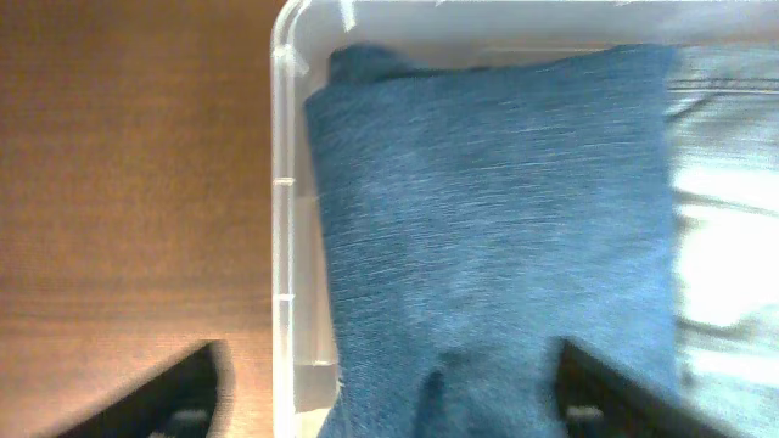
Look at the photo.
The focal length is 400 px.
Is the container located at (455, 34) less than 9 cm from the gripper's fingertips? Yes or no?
no
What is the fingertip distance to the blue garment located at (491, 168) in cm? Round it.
about 12 cm
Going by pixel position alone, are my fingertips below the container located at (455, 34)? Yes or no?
yes
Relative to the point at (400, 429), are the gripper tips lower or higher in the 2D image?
higher
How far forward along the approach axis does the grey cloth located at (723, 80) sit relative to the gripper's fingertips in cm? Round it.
about 14 cm
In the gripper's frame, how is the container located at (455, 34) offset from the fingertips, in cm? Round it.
right by 3 cm, then up by 7 cm, then forward by 16 cm
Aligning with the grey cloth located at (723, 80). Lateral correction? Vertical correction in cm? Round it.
right by 17 cm, then up by 5 cm
